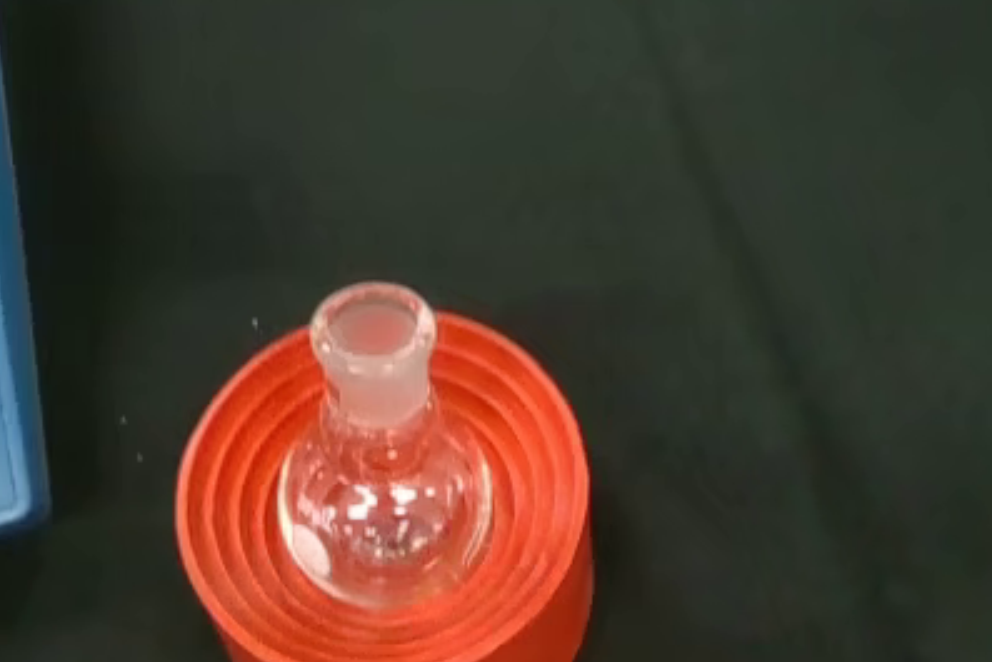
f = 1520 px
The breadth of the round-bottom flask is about 4.2 cm.
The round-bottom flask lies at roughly 33.9 cm from the camera.
